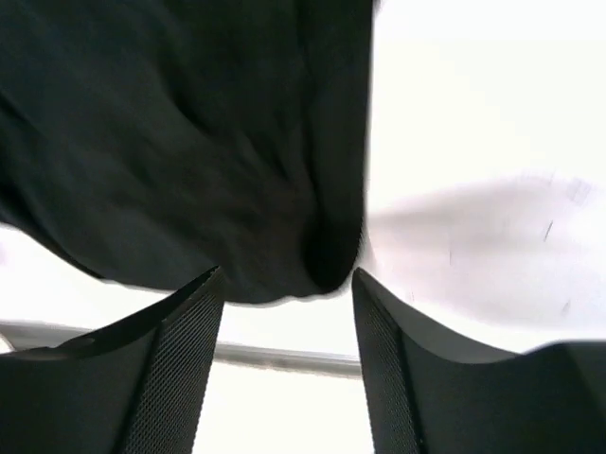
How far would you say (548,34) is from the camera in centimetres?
15.6

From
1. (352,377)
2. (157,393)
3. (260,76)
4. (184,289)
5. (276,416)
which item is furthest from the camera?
(276,416)

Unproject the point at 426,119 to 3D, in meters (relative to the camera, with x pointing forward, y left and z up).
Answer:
(0.192, -0.064, 0.059)

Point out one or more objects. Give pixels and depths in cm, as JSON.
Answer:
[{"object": "shorts", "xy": [189, 142], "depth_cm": 24.1}]

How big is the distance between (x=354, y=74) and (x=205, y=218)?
14.6cm

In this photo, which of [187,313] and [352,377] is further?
[352,377]

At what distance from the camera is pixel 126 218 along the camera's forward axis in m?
0.295

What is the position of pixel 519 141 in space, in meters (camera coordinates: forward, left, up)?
(0.181, -0.107, 0.045)

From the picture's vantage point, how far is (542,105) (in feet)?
0.559

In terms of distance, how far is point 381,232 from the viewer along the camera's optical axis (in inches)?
9.31

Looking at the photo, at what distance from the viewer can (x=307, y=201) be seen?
9.33 inches

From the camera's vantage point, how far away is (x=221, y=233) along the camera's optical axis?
0.272 meters

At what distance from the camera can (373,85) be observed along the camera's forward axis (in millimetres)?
192

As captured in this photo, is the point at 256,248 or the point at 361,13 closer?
the point at 361,13

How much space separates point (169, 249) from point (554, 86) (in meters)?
0.267

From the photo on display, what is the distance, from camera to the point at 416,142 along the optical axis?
0.200 m

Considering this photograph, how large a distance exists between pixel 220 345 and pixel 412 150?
0.893ft

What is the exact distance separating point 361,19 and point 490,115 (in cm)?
7.8
